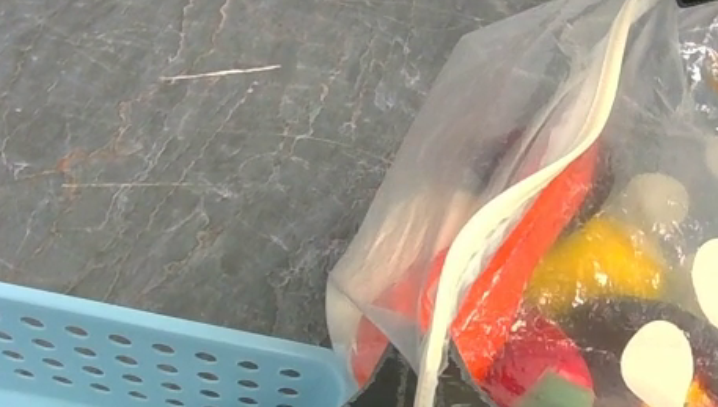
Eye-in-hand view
Tell me if pixel (115,121) is farther away than pixel (79,366).
Yes
Is pixel (93,183) further away from the camera than pixel (311,47)?
No
depth of pixel (68,60)
No need to be exact.
41cm
Please estimate how far pixel (68,60) lies from pixel (326,175). No need to be exact.
16cm
How far would I have to move to get from pixel (115,121) to pixel (79,366) in a straight line? No need to be exact.
16cm
Please report the distance between the lens and pixel (326,175). No need to be exact.
38cm
Report the depth value at pixel (131,69). No need to be exact.
41cm
